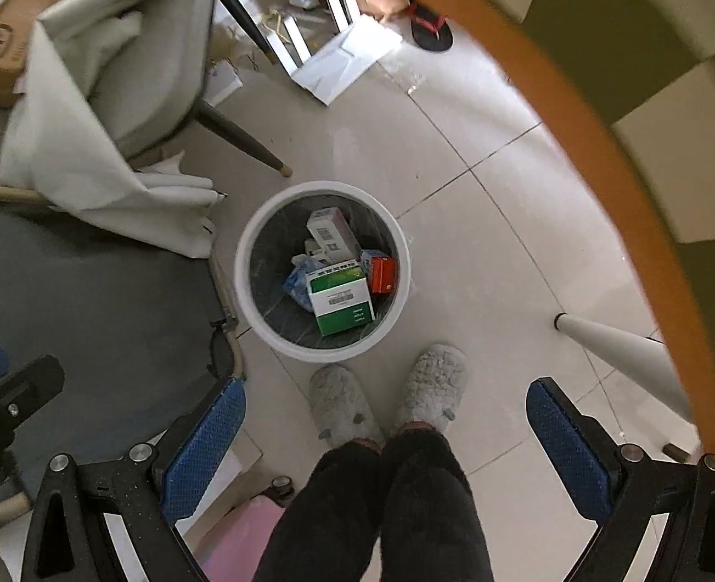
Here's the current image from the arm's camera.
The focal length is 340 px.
Looking through the camera, point 267,495 is about 704 millimetres away.
From the viewpoint of this photo, point 634,427 is 620 millimetres away.
From the lens, point 484,367 is about 682 millimetres away.
